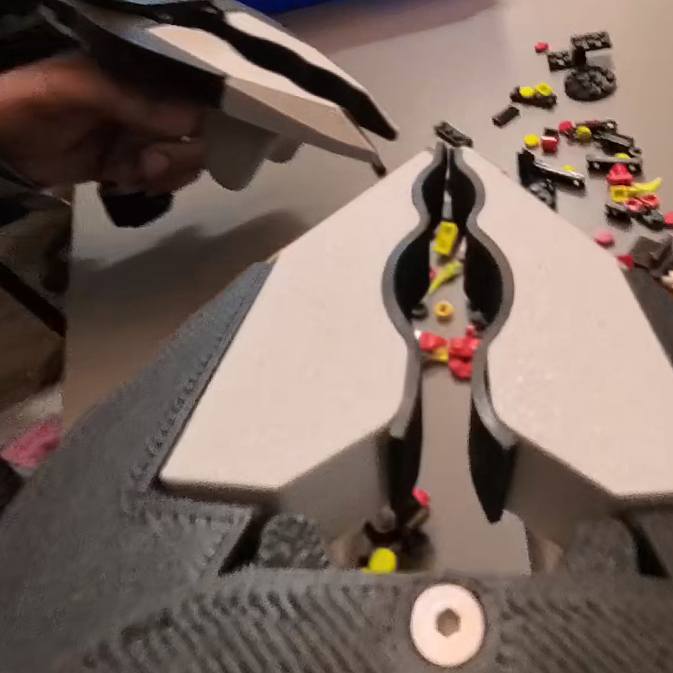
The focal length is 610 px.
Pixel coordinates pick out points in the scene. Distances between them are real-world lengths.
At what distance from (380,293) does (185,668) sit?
0.161 feet

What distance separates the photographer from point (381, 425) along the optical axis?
7.4cm

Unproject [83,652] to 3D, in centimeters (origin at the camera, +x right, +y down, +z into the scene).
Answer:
(-1.9, 2.3, 6.0)

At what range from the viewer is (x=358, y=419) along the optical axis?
0.075 meters

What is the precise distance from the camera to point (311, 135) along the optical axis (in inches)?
9.62

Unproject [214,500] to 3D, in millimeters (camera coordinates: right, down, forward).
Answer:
(-11, 16, 72)

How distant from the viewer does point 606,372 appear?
0.075 meters

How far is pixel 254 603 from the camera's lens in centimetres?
5.9

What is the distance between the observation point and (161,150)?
0.299 metres

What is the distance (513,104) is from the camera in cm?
34.1

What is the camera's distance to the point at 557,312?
0.272 feet

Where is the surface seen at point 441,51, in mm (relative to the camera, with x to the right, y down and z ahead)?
(75, -203, 396)

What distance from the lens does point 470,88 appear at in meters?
0.362
